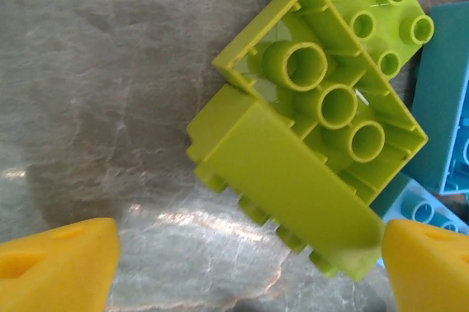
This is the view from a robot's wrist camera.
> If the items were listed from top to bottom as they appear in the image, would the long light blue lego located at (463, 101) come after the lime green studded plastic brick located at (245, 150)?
no
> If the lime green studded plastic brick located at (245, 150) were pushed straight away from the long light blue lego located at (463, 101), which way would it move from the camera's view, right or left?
left
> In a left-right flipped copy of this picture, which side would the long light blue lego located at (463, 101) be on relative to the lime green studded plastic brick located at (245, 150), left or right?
left
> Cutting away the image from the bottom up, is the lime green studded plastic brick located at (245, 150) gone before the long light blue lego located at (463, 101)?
yes
